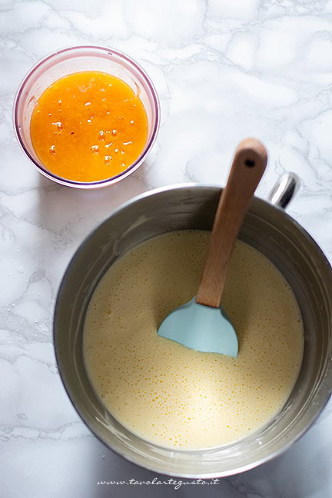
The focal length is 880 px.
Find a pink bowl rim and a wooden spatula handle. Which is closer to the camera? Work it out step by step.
Pink bowl rim: at (147, 145), depth: about 77.0 cm
Wooden spatula handle: at (231, 218), depth: about 65.4 cm
Comparison: 65.4 < 77.0
Closer to the camera: wooden spatula handle
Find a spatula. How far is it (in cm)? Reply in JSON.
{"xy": [225, 230], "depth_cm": 66.4}
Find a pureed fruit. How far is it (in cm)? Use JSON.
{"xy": [88, 126], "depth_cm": 78.0}
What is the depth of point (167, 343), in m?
0.75
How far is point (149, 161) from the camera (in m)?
0.79
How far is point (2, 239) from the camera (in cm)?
78.8
